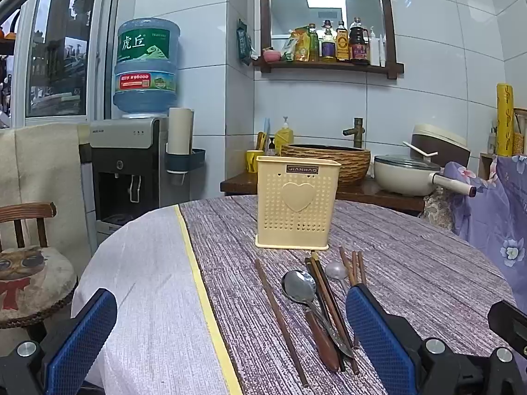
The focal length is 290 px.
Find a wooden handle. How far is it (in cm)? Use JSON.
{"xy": [326, 348], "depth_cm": 23.7}
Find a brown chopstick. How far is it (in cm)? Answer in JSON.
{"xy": [258, 267], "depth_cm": 42.4}
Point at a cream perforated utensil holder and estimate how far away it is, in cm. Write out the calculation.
Location: (297, 189)
Edge pixels: (258, 201), (333, 205)
Span in the image = √((333 − 258)² + (205 − 201)²) = 75 px
Actual span ≈ 12.9 cm
Depth = focal length × actual span ÷ span in the image = 290 × 12.9 ÷ 75 = 49.9 cm
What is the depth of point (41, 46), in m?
0.789
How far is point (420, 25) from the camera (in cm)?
100.4
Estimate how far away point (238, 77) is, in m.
1.196
